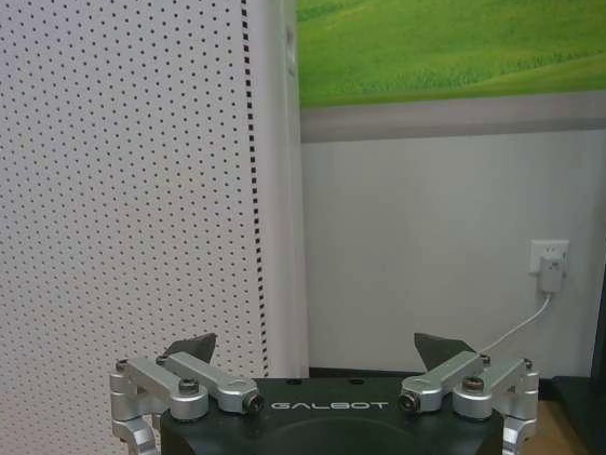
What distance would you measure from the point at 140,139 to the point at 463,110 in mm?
742

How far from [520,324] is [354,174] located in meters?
0.567

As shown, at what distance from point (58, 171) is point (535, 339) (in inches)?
43.97

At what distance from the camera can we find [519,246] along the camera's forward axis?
103.7 centimetres

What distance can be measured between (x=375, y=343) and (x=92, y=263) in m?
0.777

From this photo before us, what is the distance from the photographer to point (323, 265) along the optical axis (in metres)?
1.127

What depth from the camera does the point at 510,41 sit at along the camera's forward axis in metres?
0.951

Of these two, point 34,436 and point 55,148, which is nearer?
point 55,148

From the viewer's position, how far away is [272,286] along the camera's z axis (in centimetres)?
60.2

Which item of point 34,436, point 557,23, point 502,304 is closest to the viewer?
point 34,436

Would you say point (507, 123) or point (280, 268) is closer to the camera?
point (280, 268)

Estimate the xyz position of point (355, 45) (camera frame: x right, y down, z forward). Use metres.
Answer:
(0.123, -0.423, 1.004)

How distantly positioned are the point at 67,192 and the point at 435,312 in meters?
0.891

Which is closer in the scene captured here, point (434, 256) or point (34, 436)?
point (34, 436)

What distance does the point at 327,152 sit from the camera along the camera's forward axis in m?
1.064

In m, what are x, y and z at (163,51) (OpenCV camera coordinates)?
(-0.180, -0.227, 0.547)

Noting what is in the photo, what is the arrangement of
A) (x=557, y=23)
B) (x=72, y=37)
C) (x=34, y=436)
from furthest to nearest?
(x=557, y=23) → (x=34, y=436) → (x=72, y=37)

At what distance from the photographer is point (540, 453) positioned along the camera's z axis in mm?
911

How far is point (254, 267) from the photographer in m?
0.590

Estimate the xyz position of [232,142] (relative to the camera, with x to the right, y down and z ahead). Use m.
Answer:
(-0.092, -0.112, 0.559)

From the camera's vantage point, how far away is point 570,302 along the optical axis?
1.042m

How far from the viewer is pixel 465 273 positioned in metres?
1.071

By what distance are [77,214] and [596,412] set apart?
1.109m
